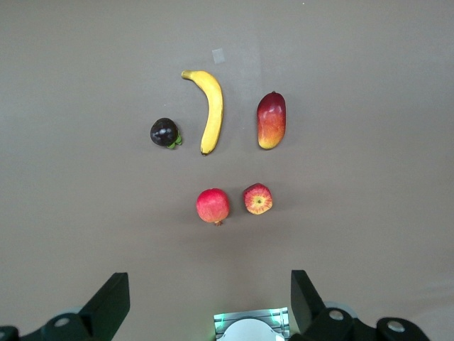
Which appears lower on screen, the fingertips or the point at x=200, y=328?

the point at x=200, y=328

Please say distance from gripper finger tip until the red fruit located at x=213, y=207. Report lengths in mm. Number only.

442

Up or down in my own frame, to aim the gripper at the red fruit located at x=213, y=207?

down

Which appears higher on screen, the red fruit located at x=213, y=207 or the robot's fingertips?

the red fruit located at x=213, y=207

